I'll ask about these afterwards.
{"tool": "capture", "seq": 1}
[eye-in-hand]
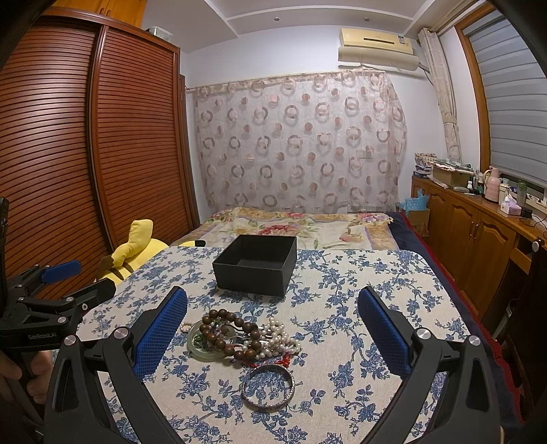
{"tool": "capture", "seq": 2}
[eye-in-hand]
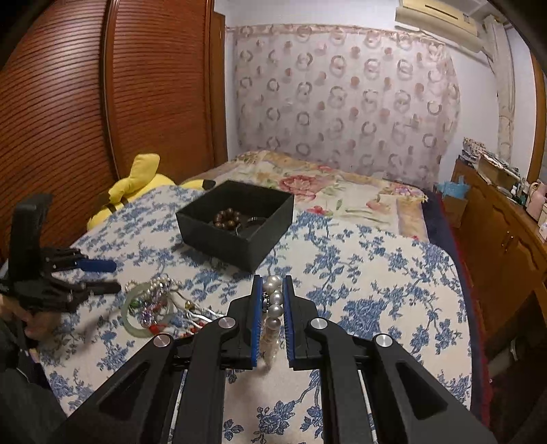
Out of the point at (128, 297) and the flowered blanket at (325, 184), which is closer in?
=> The point at (128, 297).
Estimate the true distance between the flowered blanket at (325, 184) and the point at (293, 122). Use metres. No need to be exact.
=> Roughly 1.1 m.
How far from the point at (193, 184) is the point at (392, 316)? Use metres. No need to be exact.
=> Roughly 0.8 m.
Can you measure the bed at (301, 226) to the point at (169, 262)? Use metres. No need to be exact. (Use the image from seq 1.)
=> Roughly 1.0 m.
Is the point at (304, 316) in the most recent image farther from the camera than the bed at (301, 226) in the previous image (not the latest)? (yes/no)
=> No.
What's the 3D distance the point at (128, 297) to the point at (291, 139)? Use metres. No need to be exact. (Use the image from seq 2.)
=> Roughly 2.1 m.
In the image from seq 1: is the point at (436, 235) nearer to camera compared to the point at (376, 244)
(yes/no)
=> No.
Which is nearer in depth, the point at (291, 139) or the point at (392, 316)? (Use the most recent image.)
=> The point at (392, 316).
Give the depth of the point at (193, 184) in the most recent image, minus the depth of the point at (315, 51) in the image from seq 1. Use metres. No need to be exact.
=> -0.8 m.
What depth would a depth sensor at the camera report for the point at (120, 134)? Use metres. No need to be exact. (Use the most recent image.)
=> Roughly 0.7 m.
